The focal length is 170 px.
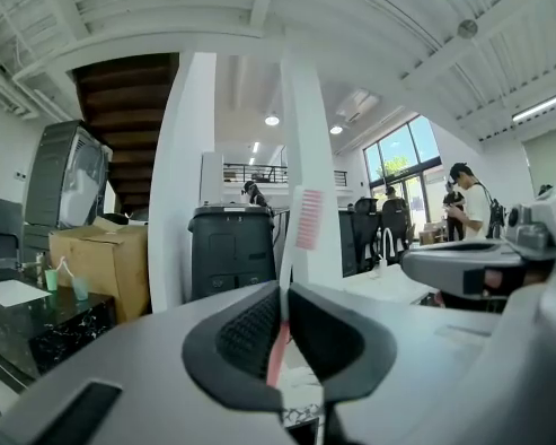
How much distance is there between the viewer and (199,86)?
1288 mm

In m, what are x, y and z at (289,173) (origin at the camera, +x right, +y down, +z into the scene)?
(0.074, -0.320, 1.076)

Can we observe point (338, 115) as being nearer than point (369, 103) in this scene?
No

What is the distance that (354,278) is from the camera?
3.696ft

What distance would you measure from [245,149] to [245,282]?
5.899m

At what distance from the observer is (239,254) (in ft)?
3.503

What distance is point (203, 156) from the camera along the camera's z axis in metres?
1.976

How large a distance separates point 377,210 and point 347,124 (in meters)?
5.576

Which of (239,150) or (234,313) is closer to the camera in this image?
(234,313)

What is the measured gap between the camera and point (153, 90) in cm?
119.5

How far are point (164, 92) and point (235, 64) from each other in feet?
11.171

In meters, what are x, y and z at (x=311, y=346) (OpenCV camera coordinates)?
(0.019, 0.072, 0.088)

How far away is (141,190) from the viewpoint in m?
2.073

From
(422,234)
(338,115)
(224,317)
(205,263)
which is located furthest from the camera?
(338,115)

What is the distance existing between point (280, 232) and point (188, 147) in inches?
43.48

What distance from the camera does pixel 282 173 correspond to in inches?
251.70

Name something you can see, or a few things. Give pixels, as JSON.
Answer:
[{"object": "pink toothbrush", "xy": [307, 218]}]

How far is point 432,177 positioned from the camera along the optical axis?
409.9 cm
